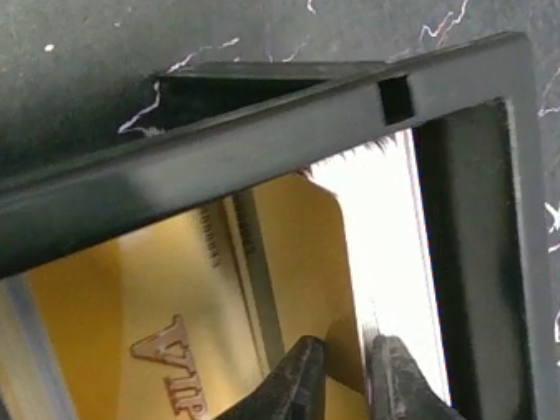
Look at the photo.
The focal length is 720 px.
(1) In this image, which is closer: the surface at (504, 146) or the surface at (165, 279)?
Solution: The surface at (504, 146)
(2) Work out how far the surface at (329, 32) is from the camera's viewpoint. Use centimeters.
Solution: 19.8 cm
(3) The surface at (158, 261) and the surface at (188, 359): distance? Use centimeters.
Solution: 2.5 cm
